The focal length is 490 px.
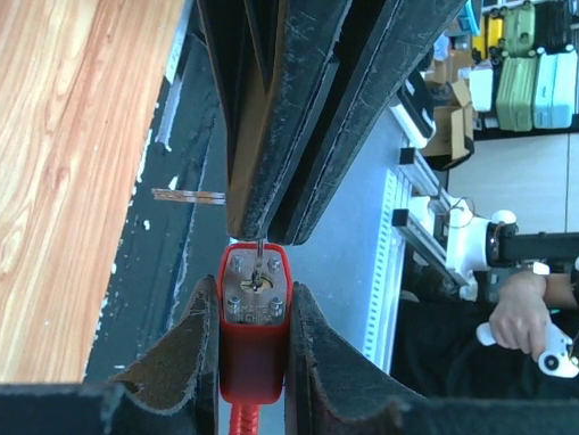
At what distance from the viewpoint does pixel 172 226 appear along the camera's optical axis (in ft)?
1.280

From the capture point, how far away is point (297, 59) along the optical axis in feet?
0.288

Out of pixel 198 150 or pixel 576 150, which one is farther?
pixel 576 150

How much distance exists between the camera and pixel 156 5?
37.6 centimetres

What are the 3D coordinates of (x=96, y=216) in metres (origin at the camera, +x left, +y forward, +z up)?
(0.133, 0.329, 0.000)

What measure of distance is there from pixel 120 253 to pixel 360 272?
418mm

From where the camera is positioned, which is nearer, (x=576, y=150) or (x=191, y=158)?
(x=191, y=158)

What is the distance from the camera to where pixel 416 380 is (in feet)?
3.074

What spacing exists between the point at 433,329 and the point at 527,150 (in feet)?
11.302

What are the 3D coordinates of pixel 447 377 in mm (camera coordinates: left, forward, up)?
(-294, 924, -299)

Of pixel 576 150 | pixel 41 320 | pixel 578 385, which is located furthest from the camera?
pixel 576 150

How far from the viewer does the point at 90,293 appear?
324mm

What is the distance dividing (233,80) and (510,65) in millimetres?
4239

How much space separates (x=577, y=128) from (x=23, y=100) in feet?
14.139

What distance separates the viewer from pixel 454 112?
10.214 ft

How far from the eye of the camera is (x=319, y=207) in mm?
111

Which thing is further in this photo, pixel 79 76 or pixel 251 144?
pixel 79 76

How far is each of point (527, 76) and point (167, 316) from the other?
4.018m

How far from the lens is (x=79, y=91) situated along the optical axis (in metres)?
0.318

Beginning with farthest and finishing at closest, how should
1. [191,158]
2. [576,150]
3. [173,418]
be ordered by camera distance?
[576,150] → [191,158] → [173,418]

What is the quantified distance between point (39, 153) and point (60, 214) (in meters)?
0.040

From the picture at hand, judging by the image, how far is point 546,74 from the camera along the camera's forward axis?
3716 mm

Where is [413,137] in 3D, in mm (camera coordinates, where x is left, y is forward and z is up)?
(-206, 843, 134)
